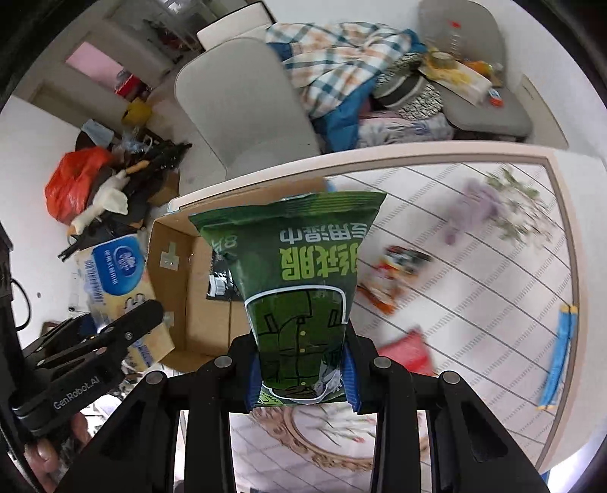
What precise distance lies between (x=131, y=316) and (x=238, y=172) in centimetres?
79.6

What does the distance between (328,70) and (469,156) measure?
0.586 m

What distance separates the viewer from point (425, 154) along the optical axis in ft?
1.022

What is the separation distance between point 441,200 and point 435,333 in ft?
0.630

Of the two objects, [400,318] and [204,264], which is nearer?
[400,318]

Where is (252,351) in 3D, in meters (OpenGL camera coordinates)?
(-0.020, -0.038, -0.088)

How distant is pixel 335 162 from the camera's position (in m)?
0.361

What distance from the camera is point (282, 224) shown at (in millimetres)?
84

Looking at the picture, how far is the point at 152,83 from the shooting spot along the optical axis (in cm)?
265.5

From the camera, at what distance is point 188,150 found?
1676mm

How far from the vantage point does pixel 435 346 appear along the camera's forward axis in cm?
26.4

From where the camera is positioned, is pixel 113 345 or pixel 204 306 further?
pixel 204 306

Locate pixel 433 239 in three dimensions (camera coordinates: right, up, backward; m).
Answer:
(0.185, 0.024, -0.292)

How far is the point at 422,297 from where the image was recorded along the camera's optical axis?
0.285 meters

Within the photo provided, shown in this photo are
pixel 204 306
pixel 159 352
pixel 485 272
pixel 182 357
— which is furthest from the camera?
pixel 204 306

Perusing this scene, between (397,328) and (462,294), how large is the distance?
0.342 ft

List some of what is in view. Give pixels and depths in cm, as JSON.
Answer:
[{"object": "green wipes pouch", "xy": [296, 273], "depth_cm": 8.5}]

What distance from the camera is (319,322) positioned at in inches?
3.52
